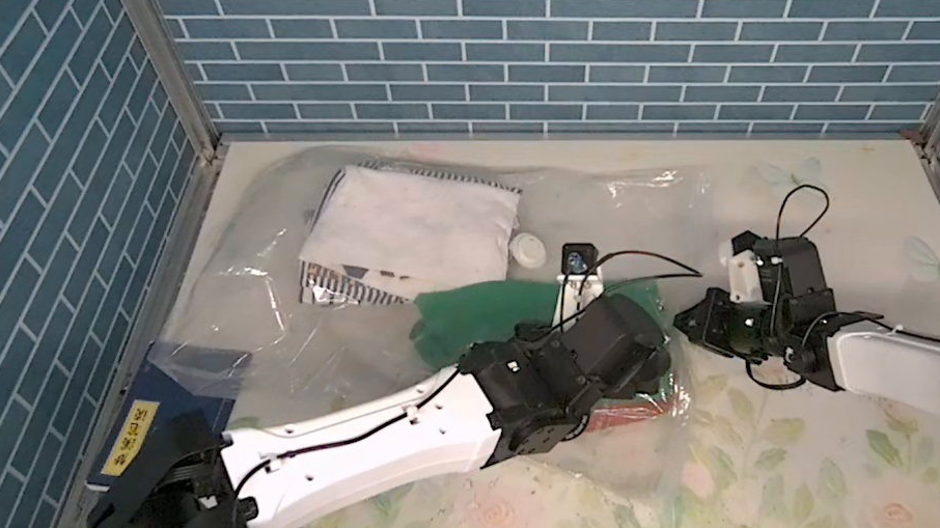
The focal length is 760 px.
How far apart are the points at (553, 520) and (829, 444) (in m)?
0.343
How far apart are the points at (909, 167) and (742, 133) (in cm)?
26.5
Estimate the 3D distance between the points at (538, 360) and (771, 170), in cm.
71.5
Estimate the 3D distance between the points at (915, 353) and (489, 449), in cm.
34.3
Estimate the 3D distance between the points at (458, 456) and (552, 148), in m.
0.764
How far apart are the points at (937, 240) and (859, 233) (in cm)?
11.3
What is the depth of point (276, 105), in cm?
121.6
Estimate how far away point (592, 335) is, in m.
0.593
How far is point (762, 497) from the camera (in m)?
0.872
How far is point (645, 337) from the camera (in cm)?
59.4
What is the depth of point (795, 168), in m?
1.203
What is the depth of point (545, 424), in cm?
55.8
